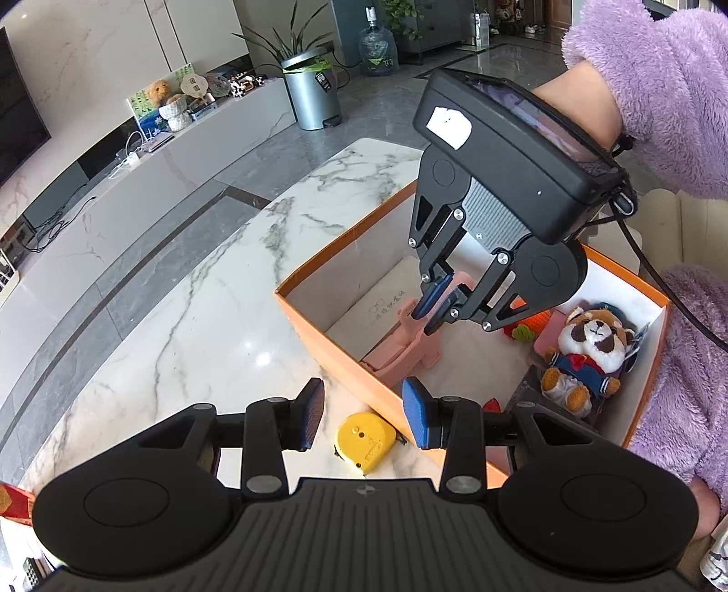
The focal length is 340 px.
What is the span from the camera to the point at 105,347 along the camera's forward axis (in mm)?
950

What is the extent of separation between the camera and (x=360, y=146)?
24.30 inches

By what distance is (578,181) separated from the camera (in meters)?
0.086

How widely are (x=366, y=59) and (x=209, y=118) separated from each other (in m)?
1.322

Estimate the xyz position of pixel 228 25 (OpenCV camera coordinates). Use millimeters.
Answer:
(-721, -1469, 1235)

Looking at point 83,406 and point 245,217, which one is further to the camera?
point 245,217

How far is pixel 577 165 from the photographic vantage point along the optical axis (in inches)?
3.46

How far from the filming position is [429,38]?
2069 millimetres

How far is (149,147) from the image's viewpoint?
4.032 feet

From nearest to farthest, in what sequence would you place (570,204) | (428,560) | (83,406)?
(428,560) → (570,204) → (83,406)

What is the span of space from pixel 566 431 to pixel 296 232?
0.460 metres

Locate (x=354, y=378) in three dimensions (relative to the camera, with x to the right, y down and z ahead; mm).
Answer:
(-8, 58, 256)

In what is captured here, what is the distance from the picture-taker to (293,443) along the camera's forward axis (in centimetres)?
9.4

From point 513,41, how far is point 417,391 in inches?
173.14

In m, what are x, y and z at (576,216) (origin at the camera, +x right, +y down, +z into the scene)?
(0.070, -0.028, 0.094)

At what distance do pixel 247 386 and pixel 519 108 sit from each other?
347mm

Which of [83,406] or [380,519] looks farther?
[83,406]

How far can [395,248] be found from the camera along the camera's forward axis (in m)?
0.367

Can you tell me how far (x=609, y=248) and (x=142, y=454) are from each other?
514 millimetres

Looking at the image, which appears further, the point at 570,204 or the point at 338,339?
the point at 338,339

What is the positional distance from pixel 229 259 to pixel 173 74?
4.839ft

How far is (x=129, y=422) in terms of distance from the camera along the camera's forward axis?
335mm

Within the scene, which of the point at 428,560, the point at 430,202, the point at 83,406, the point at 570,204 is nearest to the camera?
the point at 428,560
